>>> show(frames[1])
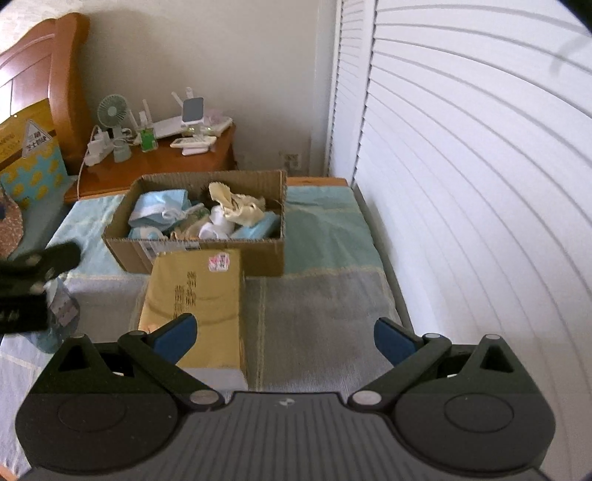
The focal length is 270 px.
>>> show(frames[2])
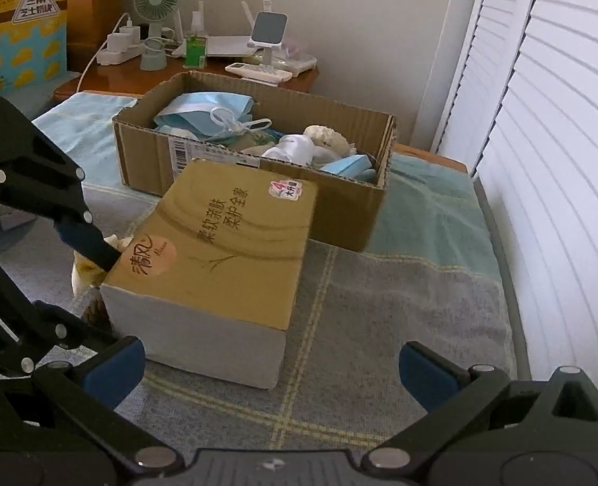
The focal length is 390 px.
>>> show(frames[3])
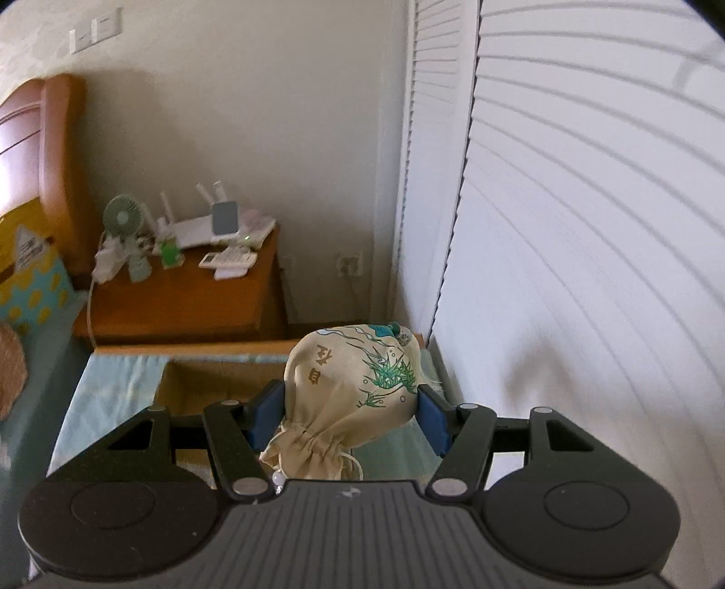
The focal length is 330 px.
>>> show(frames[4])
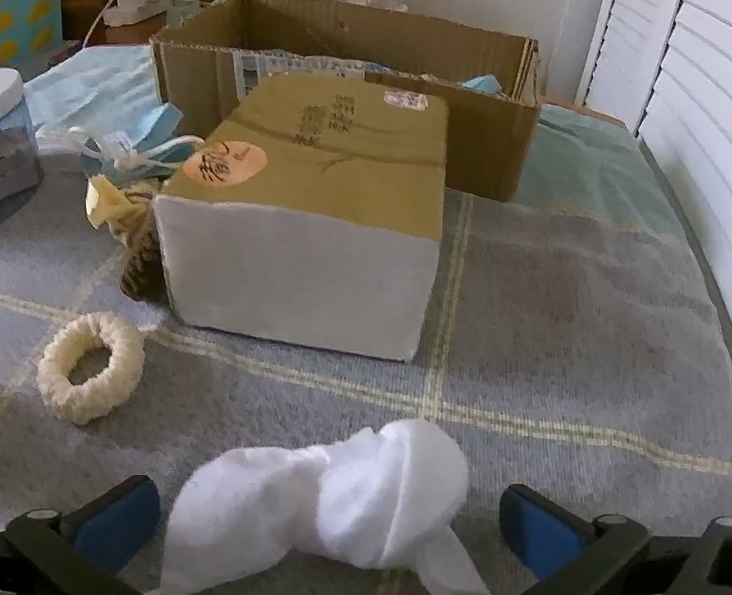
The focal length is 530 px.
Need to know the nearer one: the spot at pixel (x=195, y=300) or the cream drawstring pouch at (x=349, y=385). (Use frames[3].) The cream drawstring pouch at (x=349, y=385), I think.
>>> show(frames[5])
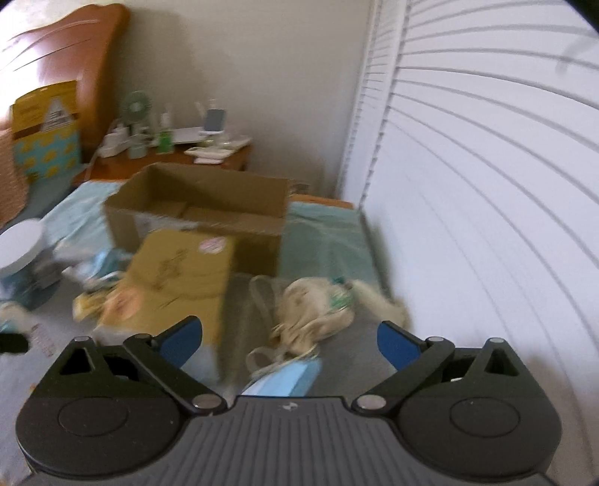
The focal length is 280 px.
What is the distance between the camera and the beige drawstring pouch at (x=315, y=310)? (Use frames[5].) About 0.240 m.
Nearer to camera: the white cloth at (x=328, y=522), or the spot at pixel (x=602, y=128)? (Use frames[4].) Going with the white cloth at (x=328, y=522).
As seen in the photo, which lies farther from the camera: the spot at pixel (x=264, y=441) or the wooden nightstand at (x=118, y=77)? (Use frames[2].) Looks like the wooden nightstand at (x=118, y=77).
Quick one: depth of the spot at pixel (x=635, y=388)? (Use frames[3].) It's 0.135 m away.
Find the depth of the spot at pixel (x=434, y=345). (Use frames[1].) About 0.080 m from the camera.
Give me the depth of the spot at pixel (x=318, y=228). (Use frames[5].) The spot at pixel (x=318, y=228) sits about 0.412 m away.
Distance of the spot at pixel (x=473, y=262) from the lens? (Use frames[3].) Its depth is about 0.368 m.
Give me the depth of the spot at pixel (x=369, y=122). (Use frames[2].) That's 0.374 m.
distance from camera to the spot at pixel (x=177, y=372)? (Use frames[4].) Around 0.185 m.
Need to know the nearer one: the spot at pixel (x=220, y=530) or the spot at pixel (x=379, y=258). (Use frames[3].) The spot at pixel (x=220, y=530), by the look of it.
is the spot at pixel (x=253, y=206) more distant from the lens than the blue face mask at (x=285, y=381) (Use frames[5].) Yes.
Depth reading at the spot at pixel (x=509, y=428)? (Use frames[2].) 0.059 m or so.
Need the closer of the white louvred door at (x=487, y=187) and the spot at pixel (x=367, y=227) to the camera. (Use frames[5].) The white louvred door at (x=487, y=187), by the look of it.
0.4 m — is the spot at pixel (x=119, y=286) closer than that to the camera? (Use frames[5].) Yes.
